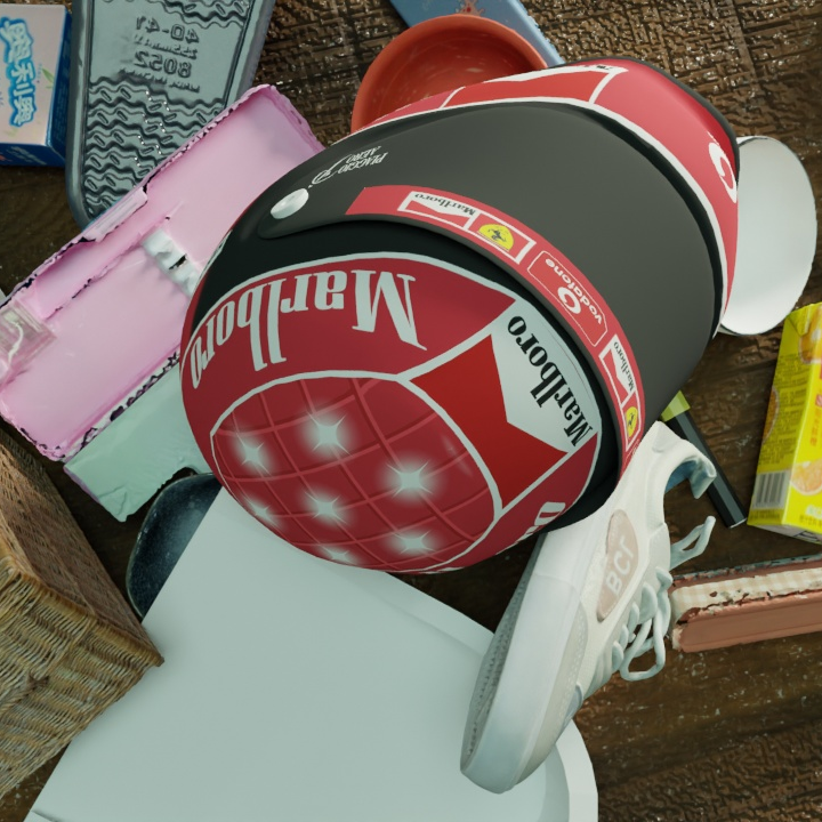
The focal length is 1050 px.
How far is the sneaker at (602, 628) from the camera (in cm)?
54.1
